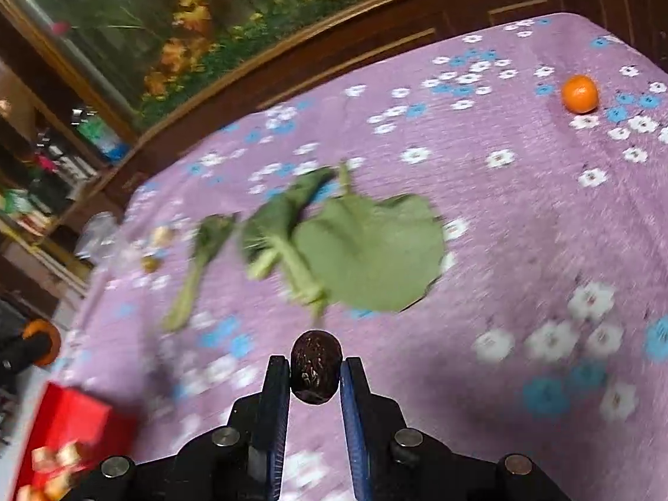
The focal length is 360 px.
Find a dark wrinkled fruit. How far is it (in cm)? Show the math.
Position in the image: (316, 351)
Endpoints: (315, 404), (317, 330)
Apparent size = sqrt((317 - 315)^2 + (404 - 330)^2) = 74 px
Actual size: about 2.5 cm
Depth = focal length * actual size / apparent size = 360 * 2.5 / 74 = 12.2 cm
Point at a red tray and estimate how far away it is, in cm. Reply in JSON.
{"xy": [68, 415], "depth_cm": 38.1}
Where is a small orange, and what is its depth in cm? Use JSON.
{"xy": [579, 93], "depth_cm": 21.3}
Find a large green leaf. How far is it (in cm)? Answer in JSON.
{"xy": [375, 256], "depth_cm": 26.3}
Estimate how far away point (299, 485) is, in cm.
19.1
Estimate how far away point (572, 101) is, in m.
0.22
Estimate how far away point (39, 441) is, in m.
0.37
